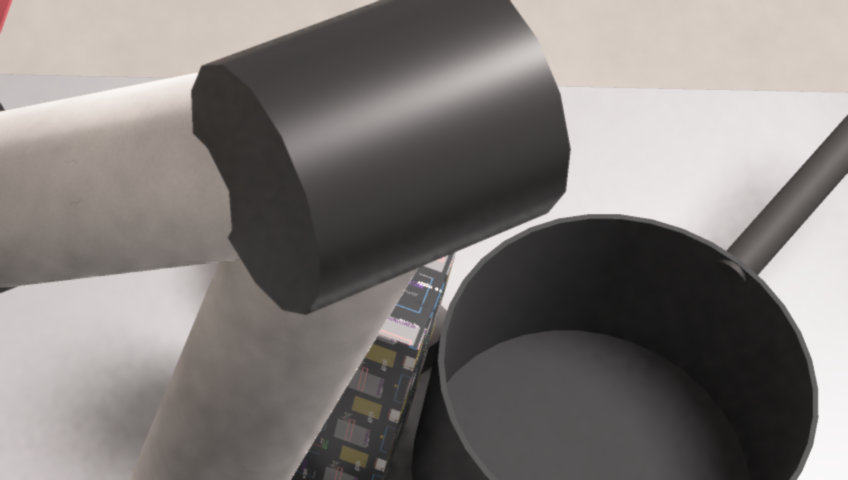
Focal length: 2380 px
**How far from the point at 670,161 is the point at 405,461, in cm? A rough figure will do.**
Approx. 27 cm

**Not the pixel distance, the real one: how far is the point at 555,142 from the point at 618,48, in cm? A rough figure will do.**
Approx. 177 cm

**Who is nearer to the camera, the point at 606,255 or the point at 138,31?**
The point at 606,255

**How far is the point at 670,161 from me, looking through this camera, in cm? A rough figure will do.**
Approx. 145 cm

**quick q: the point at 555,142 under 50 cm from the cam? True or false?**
False

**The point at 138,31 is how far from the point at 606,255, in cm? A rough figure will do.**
Approx. 116 cm

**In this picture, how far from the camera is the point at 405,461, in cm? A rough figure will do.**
Approx. 131 cm

